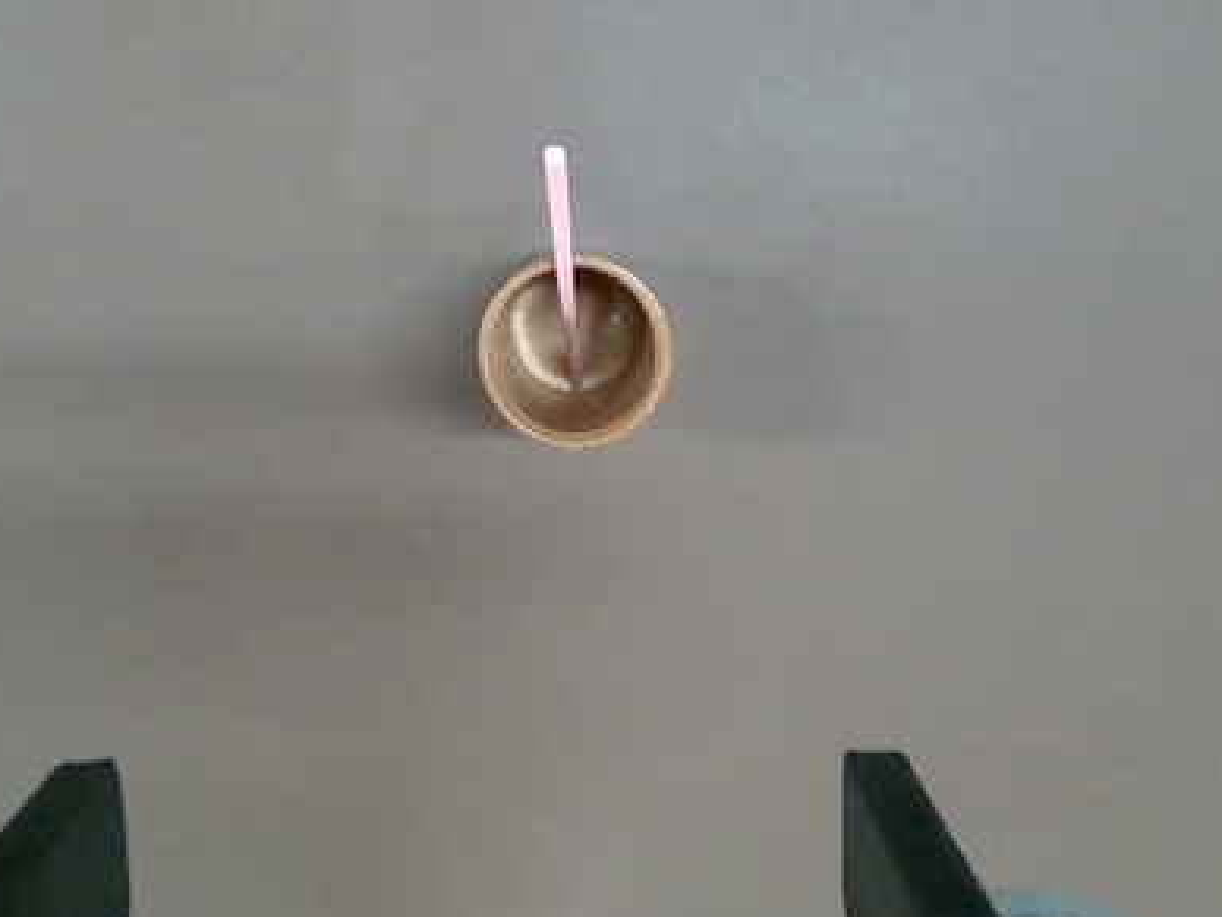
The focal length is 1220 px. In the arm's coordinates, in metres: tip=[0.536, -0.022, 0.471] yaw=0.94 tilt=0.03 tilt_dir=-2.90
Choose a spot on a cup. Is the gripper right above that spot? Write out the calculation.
Cup: pixel (603, 408)
Spot straight below the gripper: (558, 370)
Gap right in the image ~ 0.021 m
Gap up in the image ~ -0.010 m
Image right, in the arm's axes = (cos(yaw), sin(yaw)) = (cos(0.94), sin(0.94)) = (0.590, 0.808)
Image up, in the arm's axes = (-sin(yaw), cos(yaw)) = (-0.808, 0.590)
Move = gap right * image right + gap up * image up = 0.021 * (0.590, 0.808) + (-0.010) * (-0.808, 0.590) = (0.020, 0.011) m
Target = tip + move = (0.536, -0.022) + (0.020, 0.011) = (0.556, -0.011) m
Length of the move = sqrt(0.020**2 + 0.011**2) = 0.023 m
Lined up (within 0.02 m)? 0.023 >= 0.02, so no
